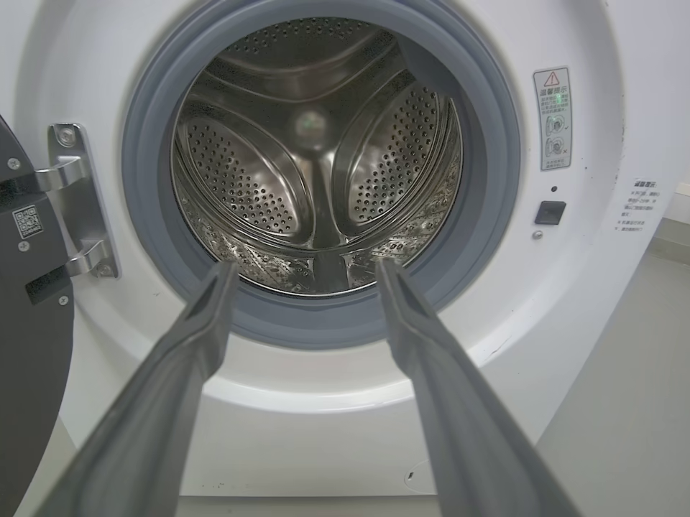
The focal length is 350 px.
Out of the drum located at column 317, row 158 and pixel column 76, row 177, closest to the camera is pixel column 76, row 177.
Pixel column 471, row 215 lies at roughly 34.7 cm from the camera.
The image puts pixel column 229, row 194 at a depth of 69.8 cm.
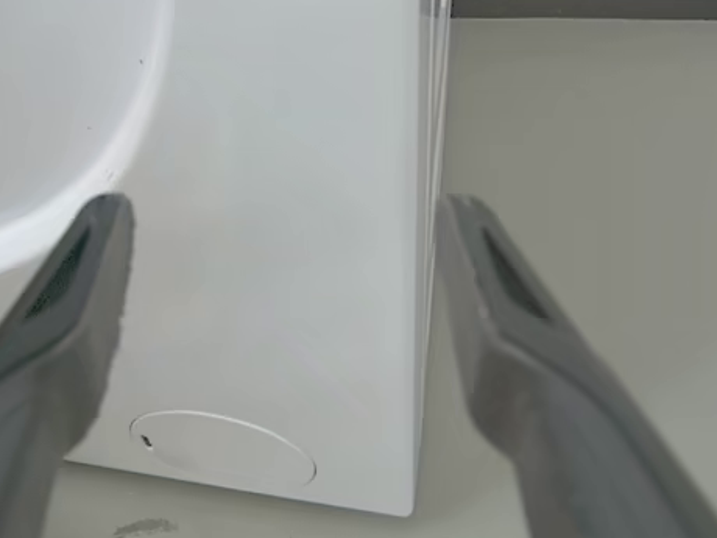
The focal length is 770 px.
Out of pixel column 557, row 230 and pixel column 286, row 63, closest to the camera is pixel column 286, row 63.
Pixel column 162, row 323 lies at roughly 36.2 cm from the camera.
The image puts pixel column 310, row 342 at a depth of 35.9 cm.
